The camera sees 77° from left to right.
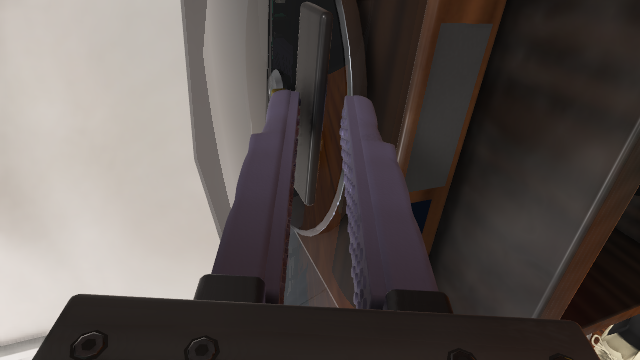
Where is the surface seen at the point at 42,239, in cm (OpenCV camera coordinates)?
(-40.4, 8.7, 59.1)

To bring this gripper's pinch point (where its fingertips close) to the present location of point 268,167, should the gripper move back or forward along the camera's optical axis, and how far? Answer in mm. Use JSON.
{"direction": "back", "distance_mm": 54}

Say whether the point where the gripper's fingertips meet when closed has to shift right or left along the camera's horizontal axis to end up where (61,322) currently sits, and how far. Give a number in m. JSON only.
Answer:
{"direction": "left", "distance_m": 0.037}

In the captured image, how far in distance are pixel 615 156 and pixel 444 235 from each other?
0.403ft

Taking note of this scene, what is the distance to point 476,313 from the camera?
25.4 cm

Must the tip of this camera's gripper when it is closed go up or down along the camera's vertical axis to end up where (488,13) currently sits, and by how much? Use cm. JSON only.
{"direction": "up", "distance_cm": 4.8}

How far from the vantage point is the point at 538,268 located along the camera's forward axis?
0.207m

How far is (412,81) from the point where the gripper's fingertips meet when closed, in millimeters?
55

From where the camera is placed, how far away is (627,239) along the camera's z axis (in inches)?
17.95

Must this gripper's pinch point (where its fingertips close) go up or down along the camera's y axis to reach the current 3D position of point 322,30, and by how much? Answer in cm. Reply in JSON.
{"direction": "up", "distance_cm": 2.3}

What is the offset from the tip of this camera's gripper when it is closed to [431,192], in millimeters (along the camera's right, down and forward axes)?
(64, 35, 69)

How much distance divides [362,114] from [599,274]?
0.383 meters

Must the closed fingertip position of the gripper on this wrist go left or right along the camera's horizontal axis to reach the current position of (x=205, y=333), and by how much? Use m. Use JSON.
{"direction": "left", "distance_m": 0.017}

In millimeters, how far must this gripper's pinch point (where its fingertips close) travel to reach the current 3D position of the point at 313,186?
31

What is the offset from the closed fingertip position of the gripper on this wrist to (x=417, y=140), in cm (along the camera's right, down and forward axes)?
(5.0, 0.7, 4.3)

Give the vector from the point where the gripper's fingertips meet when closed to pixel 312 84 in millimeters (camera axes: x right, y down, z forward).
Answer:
(-3, -8, -15)

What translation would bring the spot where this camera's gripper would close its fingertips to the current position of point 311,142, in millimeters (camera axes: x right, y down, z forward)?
(-4, 13, -5)

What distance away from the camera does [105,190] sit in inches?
23.25

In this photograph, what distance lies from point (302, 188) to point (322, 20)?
0.231ft

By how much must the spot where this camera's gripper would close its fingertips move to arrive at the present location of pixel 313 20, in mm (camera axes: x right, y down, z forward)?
(-3, -28, -24)
